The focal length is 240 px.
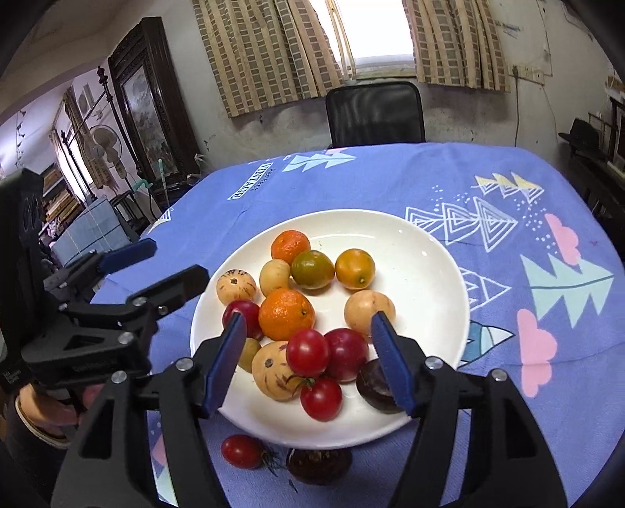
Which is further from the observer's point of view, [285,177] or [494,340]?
[285,177]

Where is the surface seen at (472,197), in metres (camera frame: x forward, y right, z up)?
(0.285, 0.237, 0.084)

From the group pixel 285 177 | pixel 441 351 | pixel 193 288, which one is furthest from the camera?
pixel 285 177

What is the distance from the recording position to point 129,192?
1910 millimetres

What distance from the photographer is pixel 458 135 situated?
0.972 m

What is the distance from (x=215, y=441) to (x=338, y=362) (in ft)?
0.440

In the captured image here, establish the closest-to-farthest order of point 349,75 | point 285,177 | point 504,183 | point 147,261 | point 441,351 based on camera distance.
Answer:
point 441,351 → point 504,183 → point 147,261 → point 285,177 → point 349,75

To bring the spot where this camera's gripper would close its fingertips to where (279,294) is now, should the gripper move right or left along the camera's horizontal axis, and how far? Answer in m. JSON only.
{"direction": "left", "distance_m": 0.026}

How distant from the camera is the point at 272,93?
1.088 metres

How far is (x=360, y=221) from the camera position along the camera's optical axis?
0.908ft

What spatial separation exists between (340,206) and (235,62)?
1251mm

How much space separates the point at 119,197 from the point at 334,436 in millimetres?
2942

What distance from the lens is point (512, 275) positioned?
187mm

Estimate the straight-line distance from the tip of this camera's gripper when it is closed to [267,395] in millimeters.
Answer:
81

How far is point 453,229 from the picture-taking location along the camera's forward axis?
0.847ft

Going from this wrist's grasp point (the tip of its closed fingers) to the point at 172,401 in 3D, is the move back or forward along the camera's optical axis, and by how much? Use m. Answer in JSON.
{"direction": "back", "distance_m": 0.077}

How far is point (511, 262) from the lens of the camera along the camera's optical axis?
19.8cm

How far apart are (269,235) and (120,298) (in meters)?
0.307

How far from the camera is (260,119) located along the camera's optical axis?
1250mm

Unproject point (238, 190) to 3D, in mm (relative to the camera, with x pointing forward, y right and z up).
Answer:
(515, -163, 148)

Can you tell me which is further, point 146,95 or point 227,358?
point 146,95

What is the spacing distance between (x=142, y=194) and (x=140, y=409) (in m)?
2.434

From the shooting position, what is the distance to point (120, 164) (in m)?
1.518

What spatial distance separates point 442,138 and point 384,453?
135.0 centimetres

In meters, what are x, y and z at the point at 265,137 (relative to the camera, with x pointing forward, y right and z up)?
(1.324, -0.274, 0.720)

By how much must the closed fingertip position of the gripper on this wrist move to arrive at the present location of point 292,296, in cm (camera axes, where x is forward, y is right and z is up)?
(6.3, -1.5, 0.4)

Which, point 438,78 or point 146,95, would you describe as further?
point 146,95
